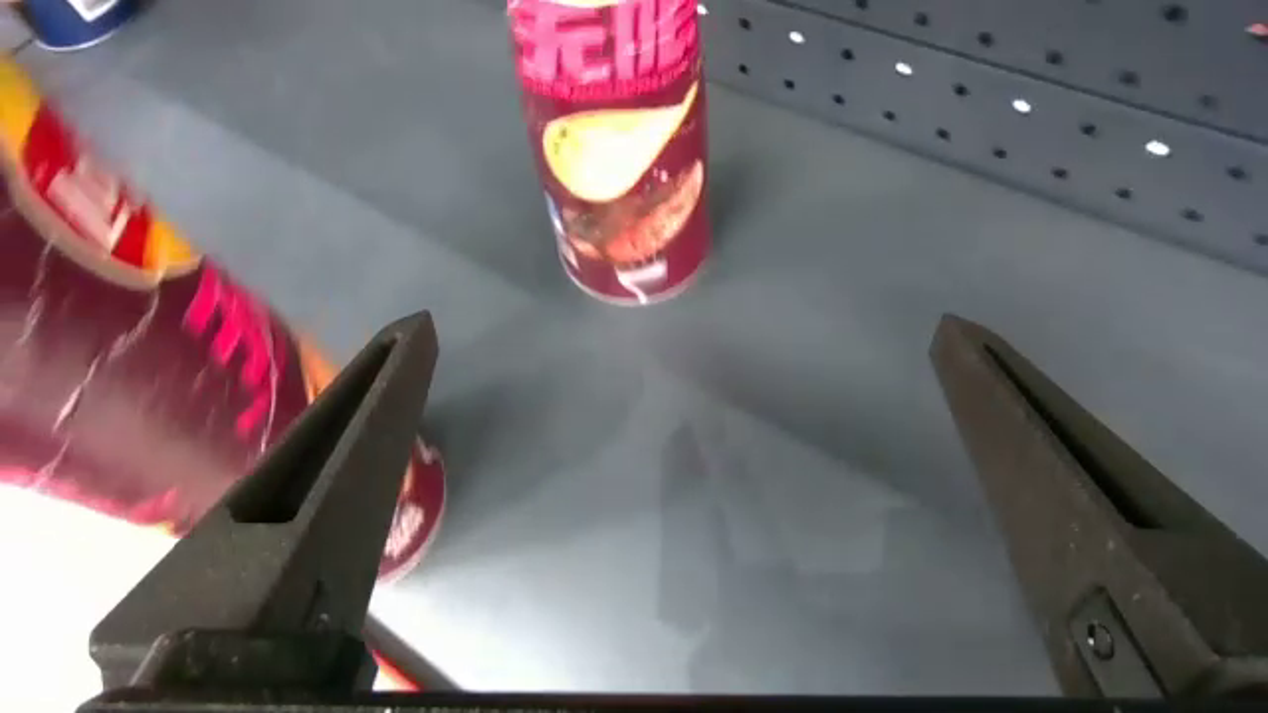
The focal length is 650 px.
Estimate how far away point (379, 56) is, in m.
0.389
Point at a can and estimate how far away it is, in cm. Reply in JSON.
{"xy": [609, 72], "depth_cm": 18.0}
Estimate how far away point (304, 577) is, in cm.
7.5
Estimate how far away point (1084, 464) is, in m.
0.088
